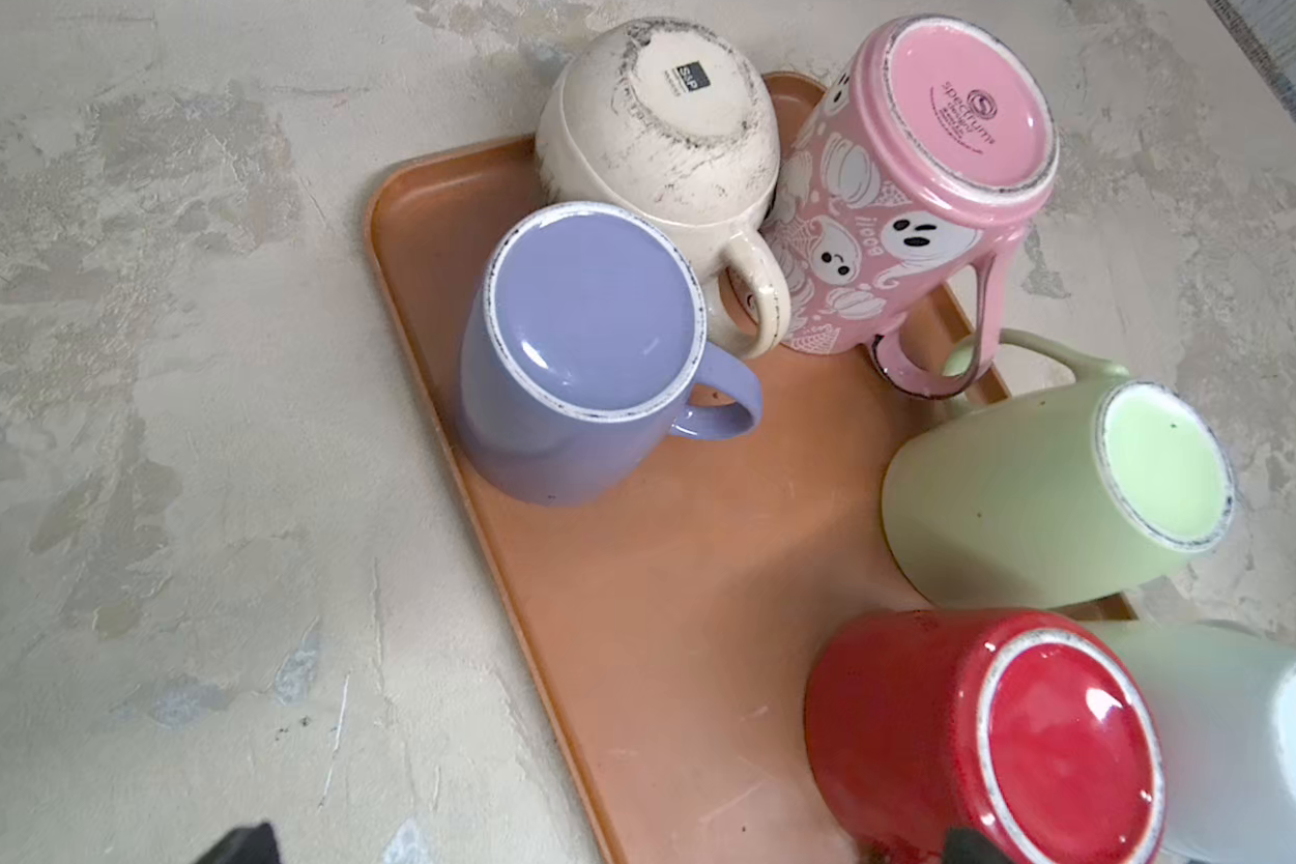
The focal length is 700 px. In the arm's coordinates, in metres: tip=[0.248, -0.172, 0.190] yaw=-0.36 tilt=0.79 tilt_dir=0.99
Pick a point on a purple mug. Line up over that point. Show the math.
Purple mug: pixel (587, 328)
Going straight down, the gripper lands at: (493, 695)
Offset right in the picture: about 0.017 m
Offset up in the picture: about 0.107 m
Picture right, in the arm's axes = (cos(yaw), sin(yaw)) = (cos(-0.36), sin(-0.36)) = (0.936, -0.352)
Picture up, in the arm's axes = (-sin(yaw), cos(yaw)) = (0.352, 0.936)
Move = offset right * picture right + offset up * picture up = 0.017 * (0.936, -0.352) + 0.107 * (0.352, 0.936) = (0.054, 0.094) m
New position = tip + move = (0.248, -0.172) + (0.054, 0.094) = (0.302, -0.078) m
Distance to move = sqrt(0.054^2 + 0.094^2) = 0.108 m
Lined up before moving (within 0.02 m)? 0.108 >= 0.02, so no
